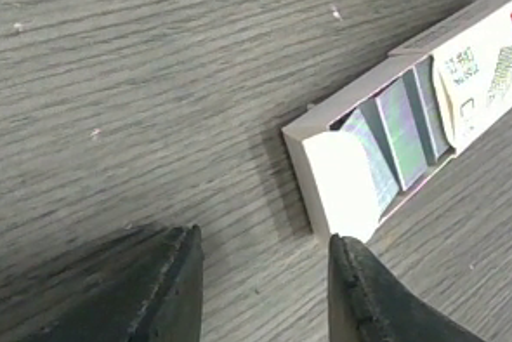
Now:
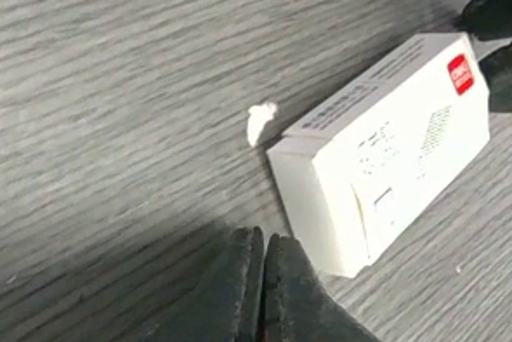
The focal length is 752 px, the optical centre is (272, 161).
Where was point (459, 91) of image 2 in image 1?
moved
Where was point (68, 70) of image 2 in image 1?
[175, 59]
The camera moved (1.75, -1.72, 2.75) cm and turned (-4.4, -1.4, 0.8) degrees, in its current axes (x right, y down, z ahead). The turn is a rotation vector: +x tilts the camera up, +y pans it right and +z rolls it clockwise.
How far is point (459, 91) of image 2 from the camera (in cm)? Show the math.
Match in image 1: it moved, so can't triangulate
Depth ≈ 17.9 cm
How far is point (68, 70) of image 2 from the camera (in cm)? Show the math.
Match in image 1: (175, 59)
Lens distortion: small
Without the rotation = (175, 59) rotated by (4.4, 1.4, -0.8) degrees = (191, 1)
Parallax in x = 191 − 68 = 123 px
Pixels from centre = 191 − 272 = -81 px
Depth = (focal length × move right − pixels from centre × move ahead) / parallax = (752 × 1.75 − (-81) × 2.75) / 123 = (1316 − (-222.75)) / 123 = 1538.75 / 123 = 12.5 cm
